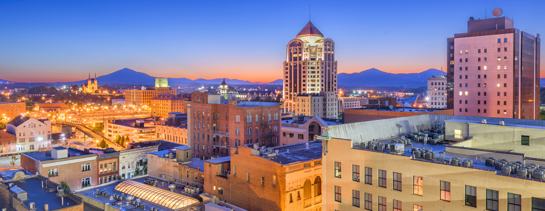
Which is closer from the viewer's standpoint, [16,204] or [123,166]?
[16,204]

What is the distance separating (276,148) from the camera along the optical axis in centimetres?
5128

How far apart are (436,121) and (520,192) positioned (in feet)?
103

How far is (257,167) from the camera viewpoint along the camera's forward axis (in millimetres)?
43875

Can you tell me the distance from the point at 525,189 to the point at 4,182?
56.8 meters

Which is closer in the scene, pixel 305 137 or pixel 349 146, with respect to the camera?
pixel 349 146

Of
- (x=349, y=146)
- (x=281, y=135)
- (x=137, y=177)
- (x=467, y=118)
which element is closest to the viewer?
(x=349, y=146)

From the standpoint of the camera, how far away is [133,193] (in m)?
52.9

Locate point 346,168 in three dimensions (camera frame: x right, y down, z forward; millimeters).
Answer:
(7204, 6117, 35031)

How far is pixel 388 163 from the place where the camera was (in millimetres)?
31656

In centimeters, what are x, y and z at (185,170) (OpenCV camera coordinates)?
(-1461, 1095, 6053)

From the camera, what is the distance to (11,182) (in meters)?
47.2

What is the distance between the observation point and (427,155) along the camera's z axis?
3050 centimetres

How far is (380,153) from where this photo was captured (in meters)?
32.1

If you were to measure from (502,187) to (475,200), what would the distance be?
2.22 meters

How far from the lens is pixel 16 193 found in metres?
40.0

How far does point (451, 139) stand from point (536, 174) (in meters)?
19.0

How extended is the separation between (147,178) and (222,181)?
22096mm

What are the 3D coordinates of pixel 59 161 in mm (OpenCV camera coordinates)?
(-36202, 9441, 61062)

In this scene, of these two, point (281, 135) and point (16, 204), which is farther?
point (281, 135)

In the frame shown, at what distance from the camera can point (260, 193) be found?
4384 centimetres

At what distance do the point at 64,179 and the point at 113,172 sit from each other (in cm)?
1035

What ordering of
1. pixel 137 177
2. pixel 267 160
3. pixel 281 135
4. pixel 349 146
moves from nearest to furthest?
pixel 349 146, pixel 267 160, pixel 137 177, pixel 281 135
